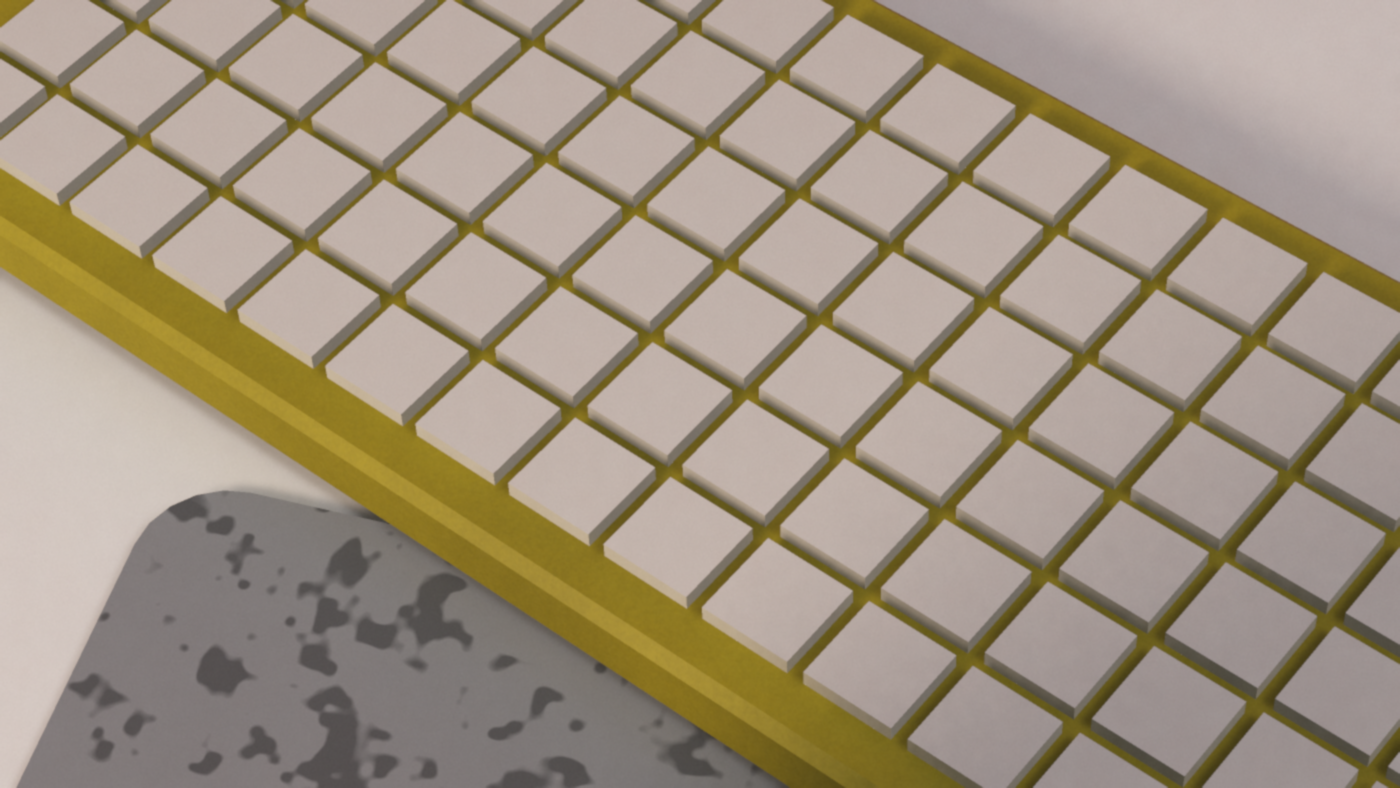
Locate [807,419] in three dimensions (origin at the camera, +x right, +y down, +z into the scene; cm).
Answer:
(1.7, 0.4, 53.9)

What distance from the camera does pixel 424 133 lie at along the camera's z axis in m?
0.581

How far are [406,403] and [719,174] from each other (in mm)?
68

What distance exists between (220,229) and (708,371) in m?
0.085

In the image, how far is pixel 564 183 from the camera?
570mm

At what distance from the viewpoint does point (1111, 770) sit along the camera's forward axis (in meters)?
0.497

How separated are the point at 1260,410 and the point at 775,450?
0.075m

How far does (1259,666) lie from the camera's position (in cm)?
50.7

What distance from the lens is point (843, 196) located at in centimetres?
56.7

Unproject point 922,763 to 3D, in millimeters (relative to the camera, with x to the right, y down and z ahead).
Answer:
(32, 53, 502)

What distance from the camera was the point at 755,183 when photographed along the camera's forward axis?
0.569 metres

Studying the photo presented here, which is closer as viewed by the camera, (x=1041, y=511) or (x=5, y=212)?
(x=1041, y=511)

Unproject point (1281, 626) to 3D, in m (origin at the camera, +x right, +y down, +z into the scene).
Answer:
(0.086, 0.034, 0.512)

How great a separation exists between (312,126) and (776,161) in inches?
3.10

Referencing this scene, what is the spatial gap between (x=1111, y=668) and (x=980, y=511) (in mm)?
33

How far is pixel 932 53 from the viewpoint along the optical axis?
0.590 m

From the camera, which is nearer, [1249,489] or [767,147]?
[1249,489]

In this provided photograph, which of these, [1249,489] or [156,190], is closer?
[1249,489]

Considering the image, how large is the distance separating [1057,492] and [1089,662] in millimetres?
31

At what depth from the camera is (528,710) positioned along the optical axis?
0.527m

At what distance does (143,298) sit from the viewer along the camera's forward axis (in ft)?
1.842
